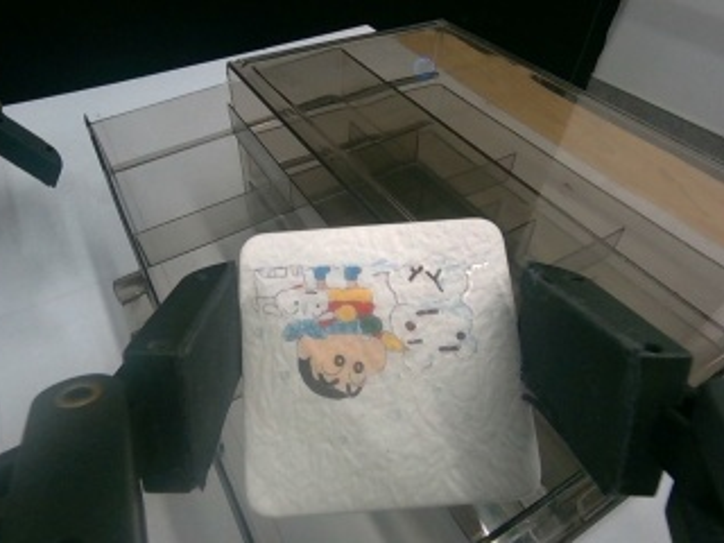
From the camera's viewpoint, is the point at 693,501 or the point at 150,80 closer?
the point at 693,501

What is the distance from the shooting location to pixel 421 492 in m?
0.082

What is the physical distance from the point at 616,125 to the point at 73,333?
27.5 cm

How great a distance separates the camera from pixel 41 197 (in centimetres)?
32.0

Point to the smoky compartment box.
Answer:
(489, 145)

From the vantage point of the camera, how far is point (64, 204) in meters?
0.316

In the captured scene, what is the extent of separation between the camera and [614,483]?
71 mm

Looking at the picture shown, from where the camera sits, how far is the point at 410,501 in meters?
0.082

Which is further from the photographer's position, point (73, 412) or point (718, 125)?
point (718, 125)

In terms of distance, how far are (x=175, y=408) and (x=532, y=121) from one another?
218 mm

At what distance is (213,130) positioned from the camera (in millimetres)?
249

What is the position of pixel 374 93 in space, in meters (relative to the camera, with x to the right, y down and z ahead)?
(0.006, -0.090, 0.248)

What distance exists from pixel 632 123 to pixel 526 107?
4.9 cm

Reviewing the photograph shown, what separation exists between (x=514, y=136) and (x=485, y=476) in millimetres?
195

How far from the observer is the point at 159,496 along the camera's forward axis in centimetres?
19.8

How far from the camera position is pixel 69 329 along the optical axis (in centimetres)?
24.9

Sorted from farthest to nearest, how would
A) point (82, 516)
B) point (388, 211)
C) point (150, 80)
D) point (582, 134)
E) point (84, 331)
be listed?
1. point (150, 80)
2. point (84, 331)
3. point (582, 134)
4. point (388, 211)
5. point (82, 516)

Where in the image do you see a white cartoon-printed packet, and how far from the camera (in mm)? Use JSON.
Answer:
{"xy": [383, 363], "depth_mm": 86}

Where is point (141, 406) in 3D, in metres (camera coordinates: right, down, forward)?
(-0.031, 0.019, 0.067)
